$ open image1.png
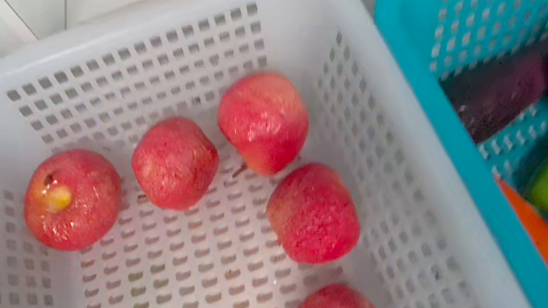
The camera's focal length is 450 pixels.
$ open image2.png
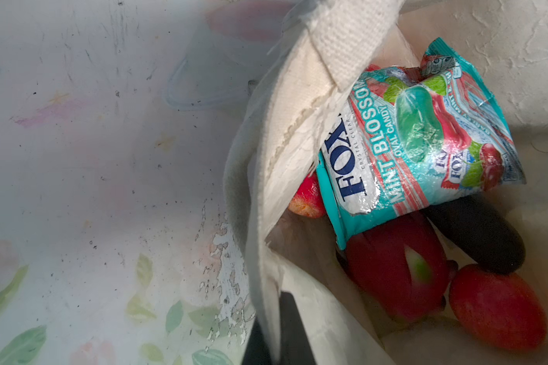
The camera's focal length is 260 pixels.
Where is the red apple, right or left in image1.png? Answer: left
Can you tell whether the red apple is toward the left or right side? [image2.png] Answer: right
